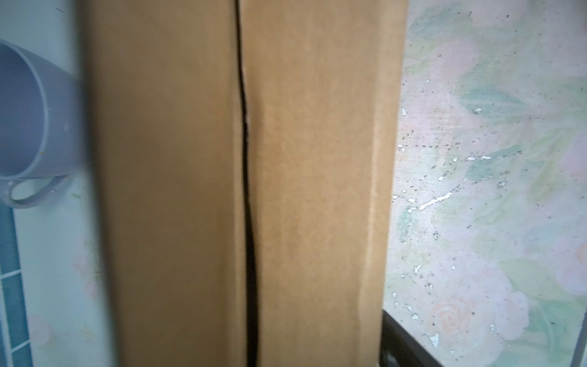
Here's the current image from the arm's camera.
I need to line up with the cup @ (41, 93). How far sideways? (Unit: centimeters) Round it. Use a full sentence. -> To be in line with the cup @ (41, 93), the fingertips should slide 21 cm left.
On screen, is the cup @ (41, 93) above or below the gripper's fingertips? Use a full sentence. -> The cup @ (41, 93) appears above the gripper's fingertips in the image.
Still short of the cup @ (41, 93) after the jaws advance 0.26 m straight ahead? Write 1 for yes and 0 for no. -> 0
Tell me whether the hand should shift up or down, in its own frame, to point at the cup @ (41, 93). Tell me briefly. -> Move the gripper up.
